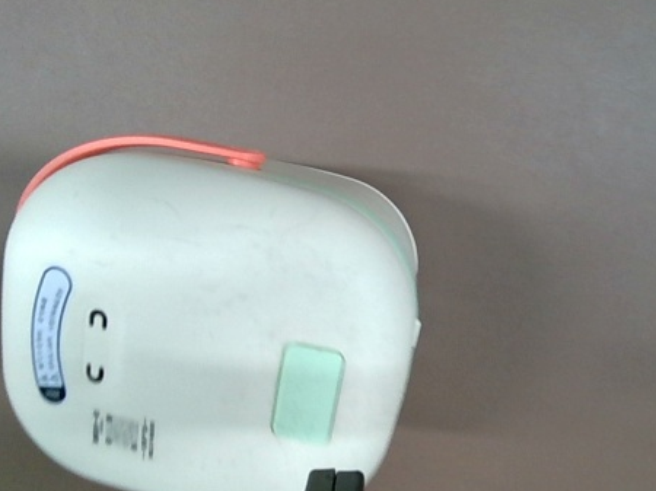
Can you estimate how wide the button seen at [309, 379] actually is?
Around 2.6 centimeters.
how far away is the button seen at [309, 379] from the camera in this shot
Around 23.8 centimeters.
